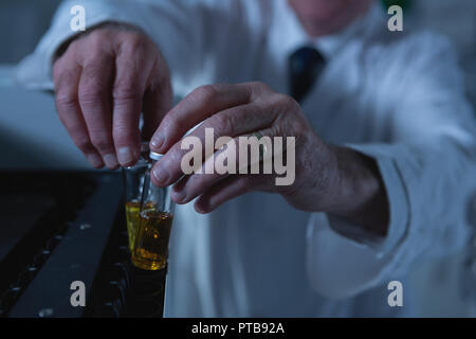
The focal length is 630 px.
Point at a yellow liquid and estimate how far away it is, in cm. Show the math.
Position in the image: (152, 241)
Edges: (147, 269), (158, 212)
Size in pixels = sqrt((158 - 147)**2 + (269 - 212)**2) = 58 px
Physical size ~ 5.0 cm
Distance = focal length * physical size / size in pixels = 630 * 5.0 / 58 = 54.3 cm
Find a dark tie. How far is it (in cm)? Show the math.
Position in the image: (304, 71)
Edges: (295, 99), (311, 47)
Size in pixels = sqrt((311 - 295)**2 + (99 - 47)**2) = 54 px
Physical size ~ 8.1 cm
Distance = focal length * physical size / size in pixels = 630 * 8.1 / 54 = 94.5 cm
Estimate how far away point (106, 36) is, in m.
0.624
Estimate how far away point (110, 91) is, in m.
0.591
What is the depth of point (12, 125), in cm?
83.5
